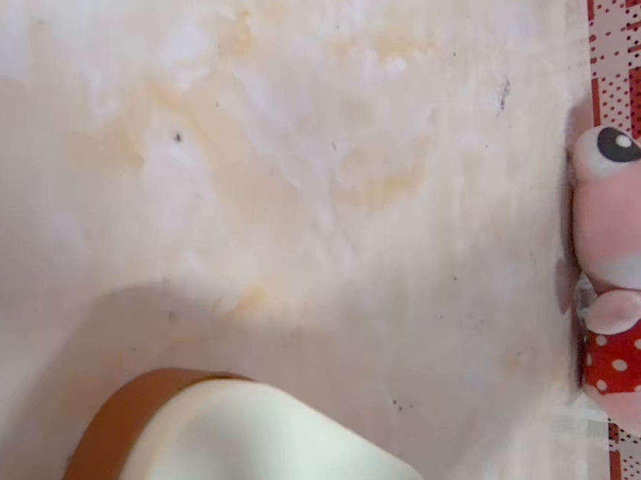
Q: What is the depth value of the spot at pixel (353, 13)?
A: The camera is 0.203 m from the spot at pixel (353, 13).
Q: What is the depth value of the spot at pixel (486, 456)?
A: The camera is 0.294 m from the spot at pixel (486, 456).
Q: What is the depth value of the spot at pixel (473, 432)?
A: The camera is 0.280 m from the spot at pixel (473, 432).
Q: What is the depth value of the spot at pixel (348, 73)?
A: The camera is 0.198 m from the spot at pixel (348, 73).
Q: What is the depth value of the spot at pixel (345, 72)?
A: The camera is 0.197 m from the spot at pixel (345, 72).
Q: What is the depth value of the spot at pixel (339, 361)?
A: The camera is 0.184 m from the spot at pixel (339, 361).
